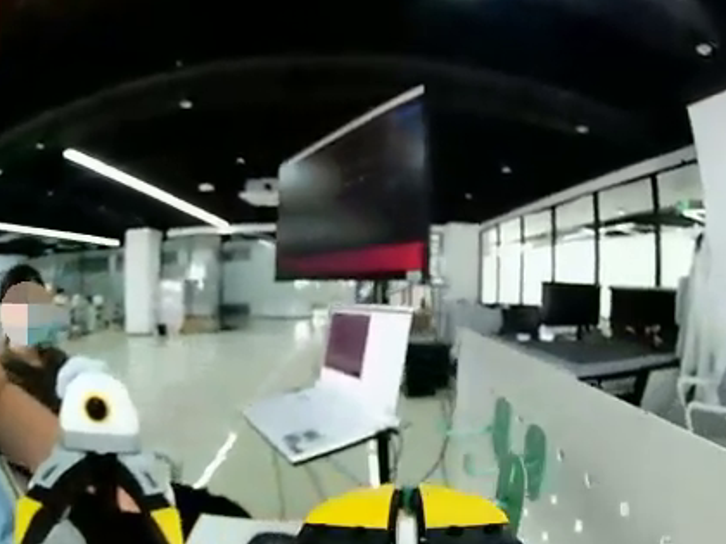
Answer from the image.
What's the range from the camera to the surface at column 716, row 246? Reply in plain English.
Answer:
Its depth is about 1507 millimetres.
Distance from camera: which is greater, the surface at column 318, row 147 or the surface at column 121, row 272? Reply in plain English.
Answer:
The surface at column 121, row 272 is the more distant one.
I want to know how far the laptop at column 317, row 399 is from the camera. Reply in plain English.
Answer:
Maybe 862 millimetres.
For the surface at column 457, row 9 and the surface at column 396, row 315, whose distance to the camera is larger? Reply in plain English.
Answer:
It would be the surface at column 457, row 9.
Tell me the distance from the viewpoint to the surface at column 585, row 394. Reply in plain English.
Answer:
Roughly 127 millimetres from the viewpoint.
